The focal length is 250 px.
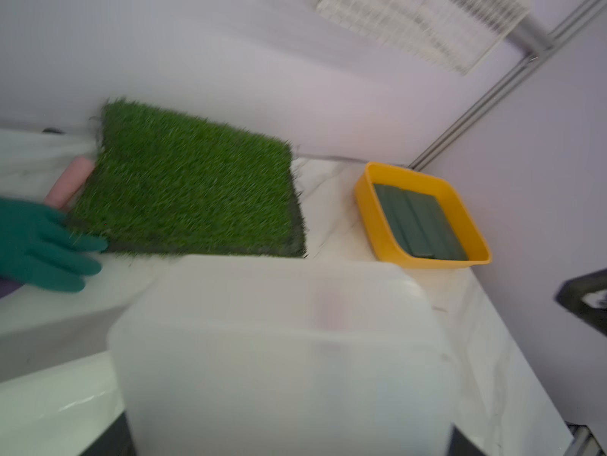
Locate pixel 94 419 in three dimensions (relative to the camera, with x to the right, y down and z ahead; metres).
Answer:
(-0.215, 0.184, 0.249)

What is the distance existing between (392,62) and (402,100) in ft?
0.39

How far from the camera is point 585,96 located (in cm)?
59.3

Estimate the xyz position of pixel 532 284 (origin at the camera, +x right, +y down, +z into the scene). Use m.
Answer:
(0.578, 0.135, 0.693)

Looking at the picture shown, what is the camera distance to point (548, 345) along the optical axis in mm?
677

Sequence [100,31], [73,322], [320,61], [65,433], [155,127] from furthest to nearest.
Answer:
[320,61], [155,127], [100,31], [73,322], [65,433]

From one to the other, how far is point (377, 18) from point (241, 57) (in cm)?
23.9

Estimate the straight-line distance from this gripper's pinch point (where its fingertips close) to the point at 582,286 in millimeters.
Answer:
216

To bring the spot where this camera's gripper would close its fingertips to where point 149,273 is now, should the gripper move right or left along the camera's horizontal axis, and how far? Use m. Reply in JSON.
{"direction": "left", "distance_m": 0.208}

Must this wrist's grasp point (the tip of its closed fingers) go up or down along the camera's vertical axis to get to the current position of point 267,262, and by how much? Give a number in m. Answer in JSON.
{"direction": "up", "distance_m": 0.040}

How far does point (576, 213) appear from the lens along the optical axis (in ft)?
2.03

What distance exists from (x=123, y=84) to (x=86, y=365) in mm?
376

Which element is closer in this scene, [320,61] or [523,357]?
[320,61]

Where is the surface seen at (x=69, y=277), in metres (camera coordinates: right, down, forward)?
(-0.275, 0.055, 0.281)

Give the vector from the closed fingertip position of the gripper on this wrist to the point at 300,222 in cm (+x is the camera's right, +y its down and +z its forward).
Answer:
(-0.1, -5.9, 41.0)

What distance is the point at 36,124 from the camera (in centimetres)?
37.3

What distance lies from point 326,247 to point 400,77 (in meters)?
0.38

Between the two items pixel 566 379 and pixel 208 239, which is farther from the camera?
pixel 566 379

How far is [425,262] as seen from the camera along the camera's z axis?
53.8 cm

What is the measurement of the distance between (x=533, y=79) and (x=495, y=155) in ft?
0.57

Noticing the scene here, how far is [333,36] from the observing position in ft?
1.44

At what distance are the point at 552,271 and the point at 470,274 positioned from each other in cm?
16.3

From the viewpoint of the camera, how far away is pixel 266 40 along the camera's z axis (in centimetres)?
40.6

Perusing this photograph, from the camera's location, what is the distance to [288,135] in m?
0.59

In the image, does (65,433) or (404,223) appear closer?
(65,433)

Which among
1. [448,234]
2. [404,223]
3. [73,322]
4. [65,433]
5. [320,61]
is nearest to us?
[65,433]

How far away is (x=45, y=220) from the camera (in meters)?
0.29
